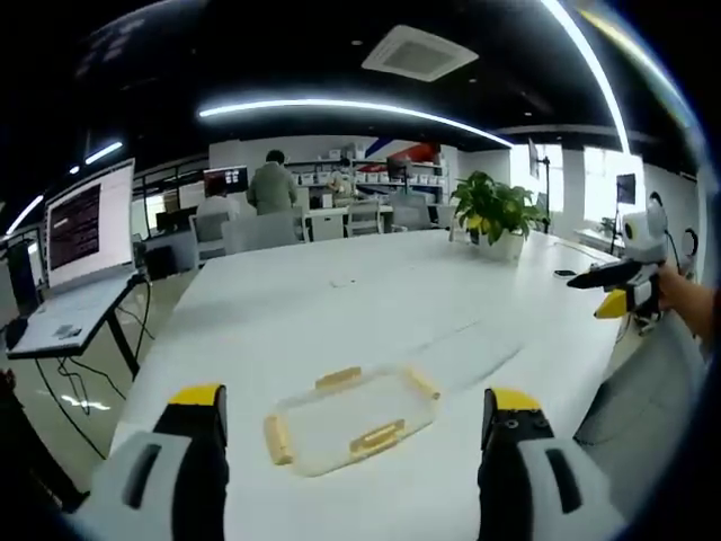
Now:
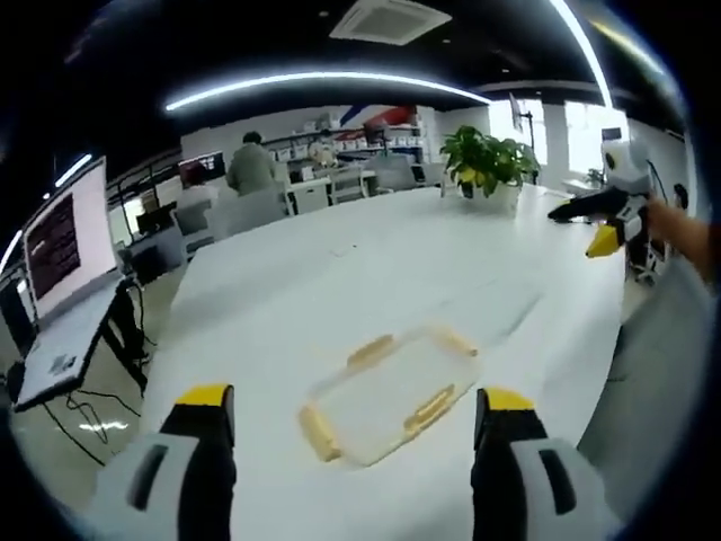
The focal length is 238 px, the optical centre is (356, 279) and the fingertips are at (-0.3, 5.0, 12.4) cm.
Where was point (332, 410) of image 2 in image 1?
[293, 422]
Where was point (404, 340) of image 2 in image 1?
[375, 374]
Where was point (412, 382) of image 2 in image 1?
[371, 412]
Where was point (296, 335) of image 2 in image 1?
[281, 354]
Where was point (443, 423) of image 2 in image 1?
[391, 453]
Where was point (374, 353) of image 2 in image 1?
[342, 381]
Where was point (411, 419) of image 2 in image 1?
[357, 442]
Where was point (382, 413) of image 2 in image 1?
[337, 433]
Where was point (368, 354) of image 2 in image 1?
[336, 381]
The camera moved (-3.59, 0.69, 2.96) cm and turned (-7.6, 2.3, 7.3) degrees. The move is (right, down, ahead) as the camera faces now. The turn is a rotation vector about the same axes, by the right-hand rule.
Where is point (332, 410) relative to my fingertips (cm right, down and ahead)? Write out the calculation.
Match in image 1: (293, 422)
Lens distortion: too large to triangulate
Depth by eye ≈ 22.0 cm
Right of the camera ≈ -2.5 cm
Down from the camera ≈ 13.6 cm
From the fingertips = (right, down, depth) - fingertips = (-2.5, 13.6, 22.0) - (-0.3, 5.0, 12.4) = (-2.2, 8.6, 9.6) cm
Between the fingers? no
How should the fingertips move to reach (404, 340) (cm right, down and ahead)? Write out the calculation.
Match in image 1: (375, 374)
Lens distortion: small
Corrected for the turn = (375, 374) rotated by (7.6, -2.3, -7.3) degrees = (374, 336)
Parallax in x = 374 - 404 = -30 px
Pixels from centre = 374 - 356 = 18 px
Depth = (focal length × move right - pixels from centre × move ahead) / parallax = (238 × (-3.59) - 18 × 2.96) / (-30) = (-854.42 - 53.28) / (-30) = -907.7 / (-30) = 30.3 cm
Right of the camera ≈ 6.4 cm
Down from the camera ≈ 8.1 cm
From the fingertips = (right, down, depth) - fingertips = (6.4, 8.1, 30.3) - (-0.3, 5.0, 12.4) = (6.7, 3.1, 17.9) cm
Between the fingers? no
